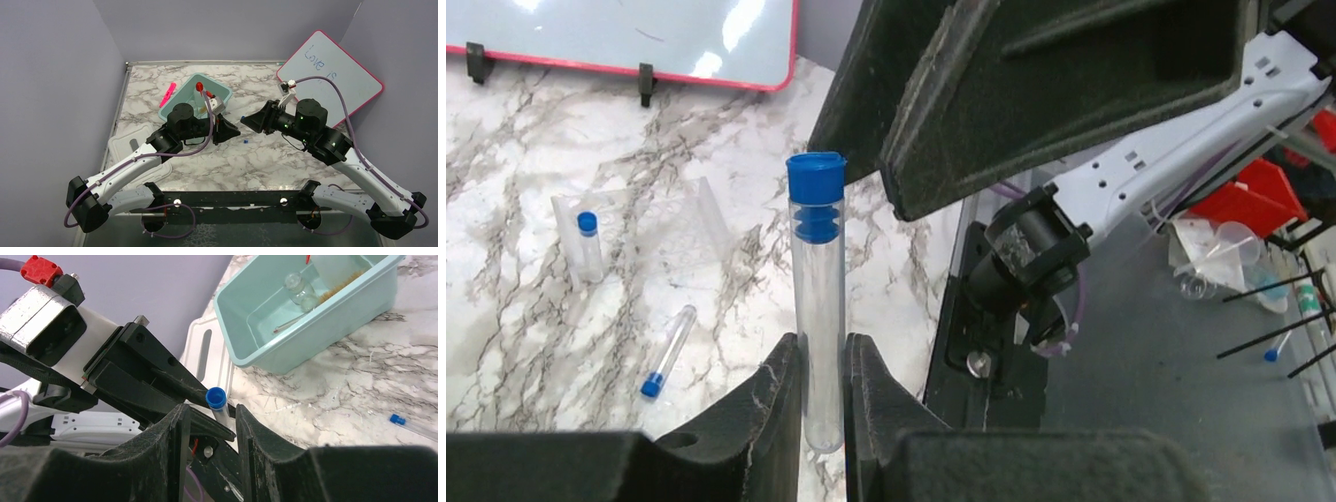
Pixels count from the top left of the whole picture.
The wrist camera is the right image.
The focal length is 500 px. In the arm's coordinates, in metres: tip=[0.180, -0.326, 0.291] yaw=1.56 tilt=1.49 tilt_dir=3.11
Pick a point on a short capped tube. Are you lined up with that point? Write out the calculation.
Short capped tube: pixel (588, 243)
Going straight down, the gripper lands at: (828, 345)
Error right in the image ≈ -0.138 m
Error up in the image ≈ 0.168 m
Image right, in the arm's axes = (cos(yaw), sin(yaw)) = (cos(1.56), sin(1.56)) = (0.011, 1.000)
Image up, in the arm's axes = (-sin(yaw), cos(yaw)) = (-1.000, 0.011)
Move = error right × image right + error up × image up = -0.138 × (0.011, 1.000) + 0.168 × (-1.000, 0.011) = (-0.170, -0.136) m
Goal = tip + move = (0.180, -0.326) + (-0.170, -0.136) = (0.010, -0.462) m
Distance to move = √((-0.170)² + (-0.136)²) = 0.218 m
Lined up (within 0.02 m)? 0.218 ≥ 0.02, so no
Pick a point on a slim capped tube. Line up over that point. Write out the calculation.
Slim capped tube: pixel (667, 350)
Going straight down, the gripper lands at: (828, 345)
Error right in the image ≈ -0.071 m
Error up in the image ≈ 0.120 m
Image right, in the arm's axes = (cos(yaw), sin(yaw)) = (cos(1.56), sin(1.56)) = (0.011, 1.000)
Image up, in the arm's axes = (-sin(yaw), cos(yaw)) = (-1.000, 0.011)
Move = error right × image right + error up × image up = -0.071 × (0.011, 1.000) + 0.120 × (-1.000, 0.011) = (-0.121, -0.070) m
Goal = tip + move = (0.180, -0.326) + (-0.121, -0.070) = (0.059, -0.396) m
Distance to move = √((-0.121)² + (-0.070)²) = 0.140 m
Lined up before moving (within 0.02 m)? 0.140 ≥ 0.02, so no
